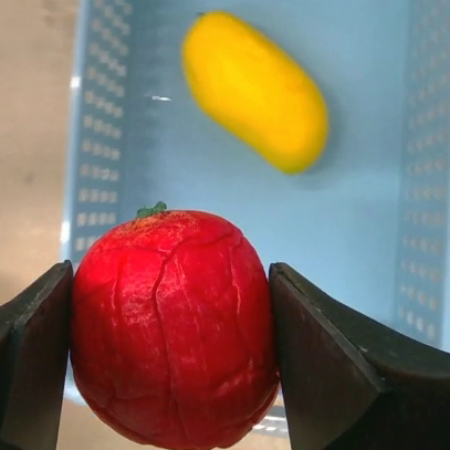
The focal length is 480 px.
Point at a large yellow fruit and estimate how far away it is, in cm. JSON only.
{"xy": [254, 90], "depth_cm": 28.9}
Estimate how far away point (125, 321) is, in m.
0.115
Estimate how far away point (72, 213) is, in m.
0.276
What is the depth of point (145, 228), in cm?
13.1
